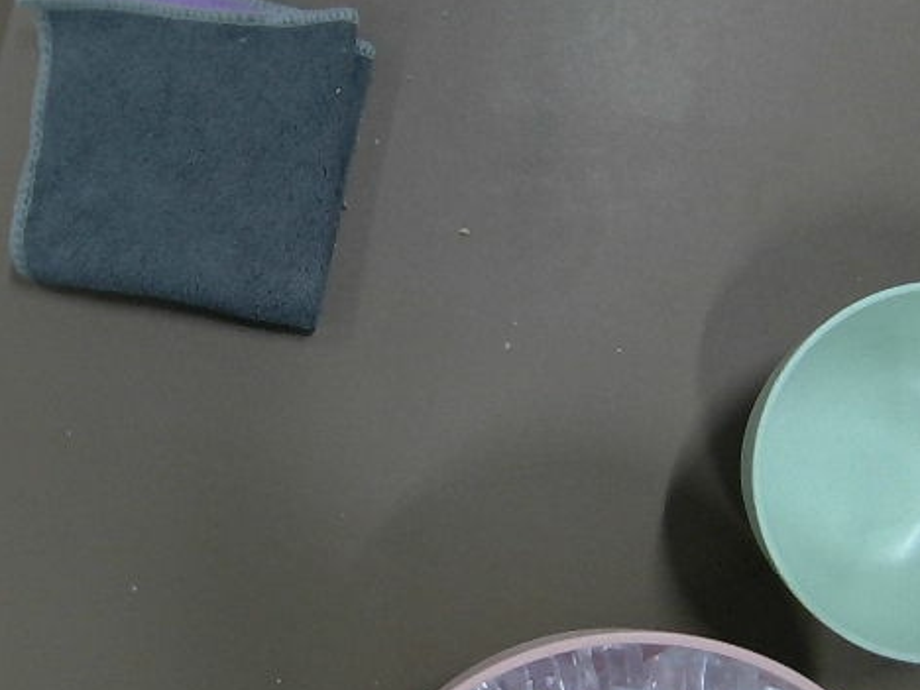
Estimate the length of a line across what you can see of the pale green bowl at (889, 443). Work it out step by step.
True span ≈ 12.9 cm
Edges: (889, 289), (889, 655)
Apparent span = 655 - 289 = 366 px
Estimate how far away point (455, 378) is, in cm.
37.1
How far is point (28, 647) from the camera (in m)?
0.368
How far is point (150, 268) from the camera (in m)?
0.356
